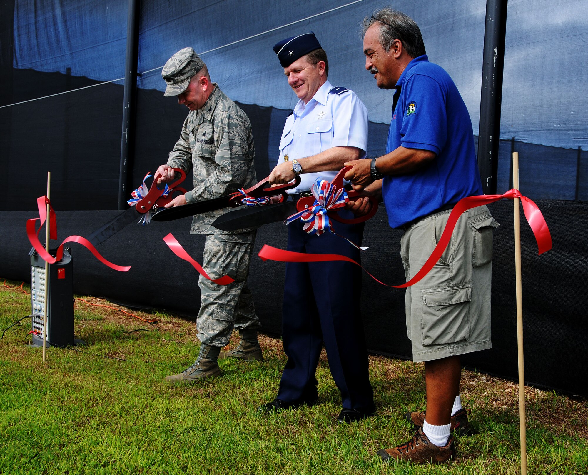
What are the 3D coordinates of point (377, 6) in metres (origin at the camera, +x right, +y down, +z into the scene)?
(0.55, -1.53, 3.36)

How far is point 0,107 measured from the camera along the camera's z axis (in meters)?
6.80

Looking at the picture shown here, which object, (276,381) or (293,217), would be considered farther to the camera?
(276,381)

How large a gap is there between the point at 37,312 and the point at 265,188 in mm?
2098

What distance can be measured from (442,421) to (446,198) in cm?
73

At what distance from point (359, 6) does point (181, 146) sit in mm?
1596

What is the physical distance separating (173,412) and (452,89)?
1.69m

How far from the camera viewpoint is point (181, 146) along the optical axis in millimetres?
2967

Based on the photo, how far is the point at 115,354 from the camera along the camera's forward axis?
10.3ft

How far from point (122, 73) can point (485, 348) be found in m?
4.93

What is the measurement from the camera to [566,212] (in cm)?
239

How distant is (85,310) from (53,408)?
2.61m

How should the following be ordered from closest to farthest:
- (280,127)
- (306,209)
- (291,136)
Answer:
1. (306,209)
2. (291,136)
3. (280,127)

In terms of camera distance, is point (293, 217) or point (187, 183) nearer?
point (293, 217)

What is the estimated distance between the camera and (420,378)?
2.69 m

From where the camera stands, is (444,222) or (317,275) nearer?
(444,222)

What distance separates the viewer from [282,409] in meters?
2.16

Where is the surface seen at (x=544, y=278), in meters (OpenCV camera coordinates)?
(1.21, 0.20, 2.44)

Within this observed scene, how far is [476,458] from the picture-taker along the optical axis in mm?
1746

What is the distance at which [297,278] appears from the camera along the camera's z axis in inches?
87.6

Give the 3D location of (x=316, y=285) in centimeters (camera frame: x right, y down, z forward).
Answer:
(9, 20, 213)

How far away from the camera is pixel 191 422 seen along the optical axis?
2.03m

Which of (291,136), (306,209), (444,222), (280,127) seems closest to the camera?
(444,222)
